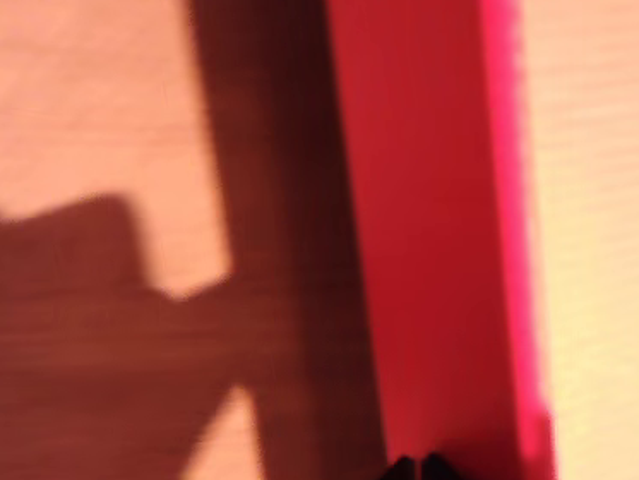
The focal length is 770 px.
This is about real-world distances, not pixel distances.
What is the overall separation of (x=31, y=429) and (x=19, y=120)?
60mm

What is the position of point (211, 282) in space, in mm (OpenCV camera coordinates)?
(-24, 10, 179)

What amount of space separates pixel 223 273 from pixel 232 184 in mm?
21

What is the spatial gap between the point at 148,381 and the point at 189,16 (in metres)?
0.080

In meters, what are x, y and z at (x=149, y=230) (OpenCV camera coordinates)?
(-0.036, -0.002, 0.173)

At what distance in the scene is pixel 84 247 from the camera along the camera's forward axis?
0.164 m

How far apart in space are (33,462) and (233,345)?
0.157 feet

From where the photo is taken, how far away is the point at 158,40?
0.576 ft

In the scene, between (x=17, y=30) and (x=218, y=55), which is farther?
(x=218, y=55)

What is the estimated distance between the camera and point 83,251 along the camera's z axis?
16.4 centimetres

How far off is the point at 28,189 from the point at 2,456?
52 millimetres

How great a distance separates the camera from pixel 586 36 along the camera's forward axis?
196mm

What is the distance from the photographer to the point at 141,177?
0.568 feet

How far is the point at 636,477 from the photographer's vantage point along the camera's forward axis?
0.210 m

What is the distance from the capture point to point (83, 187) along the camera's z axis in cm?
16.5

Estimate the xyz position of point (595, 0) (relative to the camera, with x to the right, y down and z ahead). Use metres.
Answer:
(0.069, -0.060, 0.196)

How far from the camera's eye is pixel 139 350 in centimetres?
17.0

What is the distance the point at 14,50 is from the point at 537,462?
0.400 feet

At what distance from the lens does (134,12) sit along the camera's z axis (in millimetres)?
173
